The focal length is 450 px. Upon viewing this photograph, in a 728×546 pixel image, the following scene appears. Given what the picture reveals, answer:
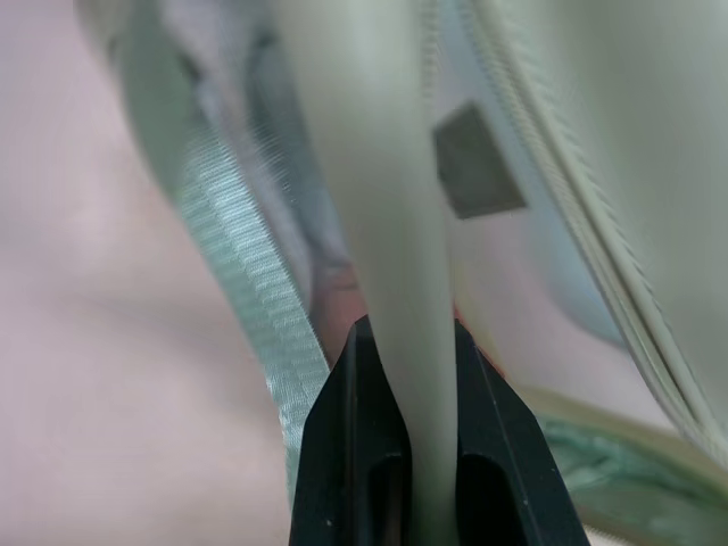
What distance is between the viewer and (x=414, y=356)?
0.067 metres

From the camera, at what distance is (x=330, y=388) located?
0.069 metres

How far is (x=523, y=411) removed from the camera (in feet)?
0.216

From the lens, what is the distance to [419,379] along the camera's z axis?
0.215 ft

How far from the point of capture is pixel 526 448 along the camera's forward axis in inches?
2.40

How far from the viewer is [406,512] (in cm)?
6.1

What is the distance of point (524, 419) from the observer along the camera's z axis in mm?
65

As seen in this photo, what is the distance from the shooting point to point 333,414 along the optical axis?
65mm

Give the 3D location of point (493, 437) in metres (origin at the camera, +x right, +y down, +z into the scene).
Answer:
(0.018, 0.022, 0.061)

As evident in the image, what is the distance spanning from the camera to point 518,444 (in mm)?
61

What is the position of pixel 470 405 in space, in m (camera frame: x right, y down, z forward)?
(0.016, 0.019, 0.064)

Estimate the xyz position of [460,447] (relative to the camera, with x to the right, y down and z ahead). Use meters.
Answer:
(0.014, 0.023, 0.059)
